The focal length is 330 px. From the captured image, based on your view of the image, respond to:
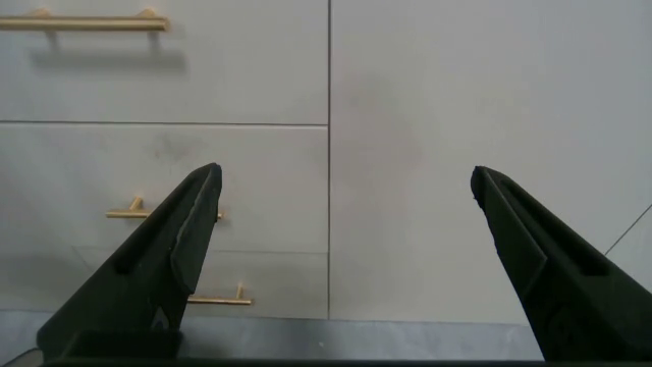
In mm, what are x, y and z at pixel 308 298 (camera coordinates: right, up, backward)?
(-28, -213, -613)

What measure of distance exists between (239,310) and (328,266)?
0.868 ft

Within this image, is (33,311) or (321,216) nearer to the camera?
(321,216)

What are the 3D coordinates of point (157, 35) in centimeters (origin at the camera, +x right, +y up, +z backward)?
(-13.9, 12.4, -27.9)

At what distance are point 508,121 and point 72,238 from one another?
1.957ft

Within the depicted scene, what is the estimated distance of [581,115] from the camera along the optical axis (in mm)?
335

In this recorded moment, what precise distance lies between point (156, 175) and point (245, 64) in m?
0.189

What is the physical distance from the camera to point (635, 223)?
46.2cm

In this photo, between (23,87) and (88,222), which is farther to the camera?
(88,222)

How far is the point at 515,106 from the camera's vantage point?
328mm

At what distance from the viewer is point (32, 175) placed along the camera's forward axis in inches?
15.58

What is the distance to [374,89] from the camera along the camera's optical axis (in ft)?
1.022

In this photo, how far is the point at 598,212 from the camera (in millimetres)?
444

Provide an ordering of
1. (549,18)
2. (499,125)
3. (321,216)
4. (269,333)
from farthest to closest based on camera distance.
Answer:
(269,333) → (321,216) → (499,125) → (549,18)

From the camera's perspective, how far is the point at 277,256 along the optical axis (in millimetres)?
515

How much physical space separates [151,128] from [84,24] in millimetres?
111

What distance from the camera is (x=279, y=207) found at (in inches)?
17.11

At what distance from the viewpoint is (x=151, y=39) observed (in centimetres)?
28.1

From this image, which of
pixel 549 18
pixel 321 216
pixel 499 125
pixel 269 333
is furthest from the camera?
pixel 269 333

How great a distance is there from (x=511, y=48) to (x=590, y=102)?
113mm

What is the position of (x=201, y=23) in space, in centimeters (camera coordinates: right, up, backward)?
(-9.9, 12.9, -27.0)

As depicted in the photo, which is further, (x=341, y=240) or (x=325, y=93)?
(x=341, y=240)

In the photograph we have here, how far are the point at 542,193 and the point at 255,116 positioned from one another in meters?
0.365
